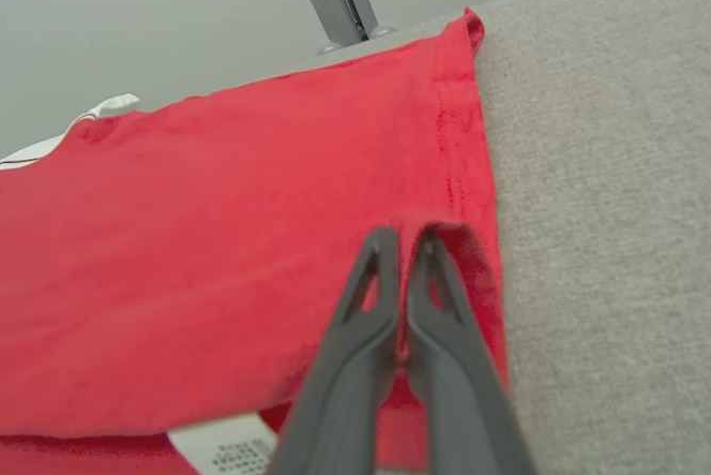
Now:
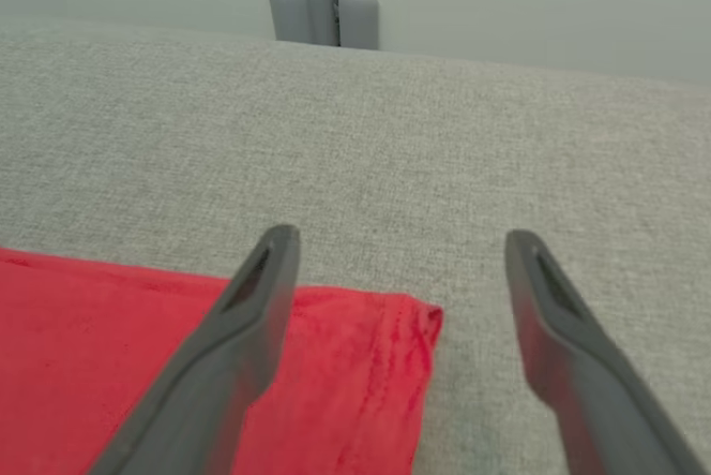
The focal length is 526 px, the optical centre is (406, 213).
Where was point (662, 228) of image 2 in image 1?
[623, 16]
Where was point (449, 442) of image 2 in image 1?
[506, 144]
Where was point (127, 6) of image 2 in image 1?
hidden
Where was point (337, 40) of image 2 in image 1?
hidden
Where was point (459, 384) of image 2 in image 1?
[505, 121]
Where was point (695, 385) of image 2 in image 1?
[662, 70]
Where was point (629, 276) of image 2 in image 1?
[604, 42]
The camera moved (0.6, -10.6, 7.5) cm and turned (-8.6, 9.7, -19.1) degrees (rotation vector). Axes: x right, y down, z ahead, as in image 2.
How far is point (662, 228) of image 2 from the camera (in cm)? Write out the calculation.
In image 1: (623, 16)
Lens distortion: small
Without the rotation = (623, 16) rotated by (8.6, -9.7, 19.1) degrees = (599, 7)
Parallax in y = 7 - 228 = -221 px
Pixels from centre = 7 - 213 = -206 px
Depth = (focal length * move down - pixels from centre * move ahead) / parallax = (526 * (-10.6) - (-206) * 7.5) / (-221) = (-5575.6 - (-1545)) / (-221) = -4030.6 / (-221) = 18.2 cm
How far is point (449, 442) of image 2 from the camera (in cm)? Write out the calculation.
In image 1: (506, 144)
Lens distortion: small
Without the rotation = (506, 144) rotated by (8.6, -9.7, 19.1) degrees = (449, 88)
Parallax in y = 88 - 442 = -354 px
Pixels from centre = 88 - 213 = -125 px
Depth = (focal length * move down - pixels from centre * move ahead) / parallax = (526 * (-10.6) - (-125) * 7.5) / (-354) = (-5575.6 - (-937.5)) / (-354) = -4638.1 / (-354) = 13.1 cm
